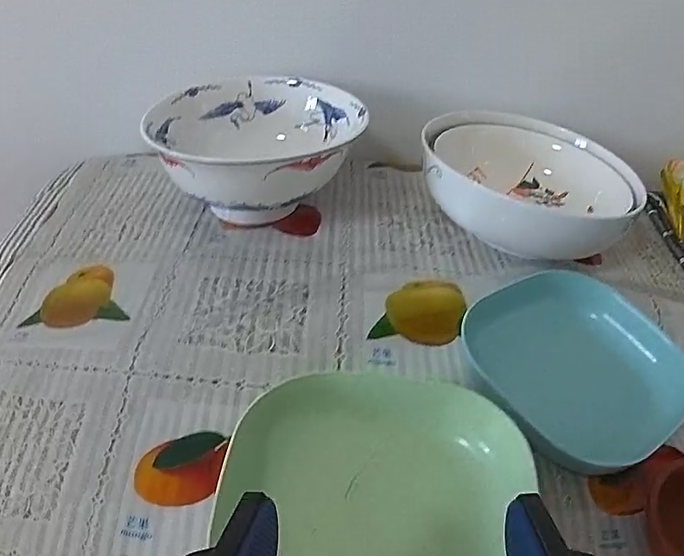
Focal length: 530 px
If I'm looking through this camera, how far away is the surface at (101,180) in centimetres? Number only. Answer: 48.3
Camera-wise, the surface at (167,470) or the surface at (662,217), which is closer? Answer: surface at (167,470)
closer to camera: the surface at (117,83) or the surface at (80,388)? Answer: surface at (80,388)
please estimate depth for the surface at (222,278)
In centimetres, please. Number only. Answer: 37.2
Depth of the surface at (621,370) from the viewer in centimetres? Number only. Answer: 31.4
